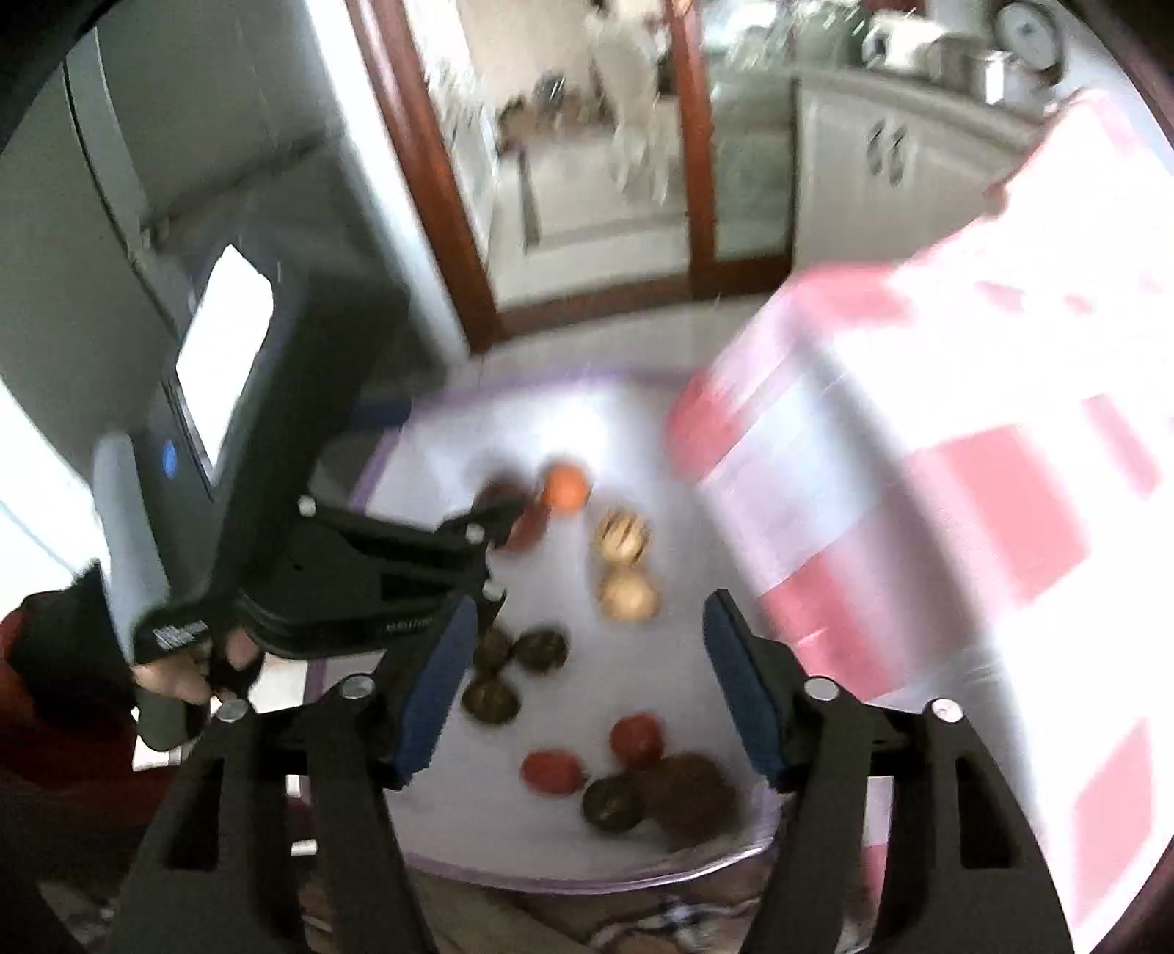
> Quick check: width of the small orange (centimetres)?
To grasp the small orange, the gripper must open about 3.9 cm.
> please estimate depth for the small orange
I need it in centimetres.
In this image, the depth of the small orange is roughly 37.2 cm.
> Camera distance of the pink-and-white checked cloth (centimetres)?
From where the picture was taken, the pink-and-white checked cloth is about 11.3 cm away.
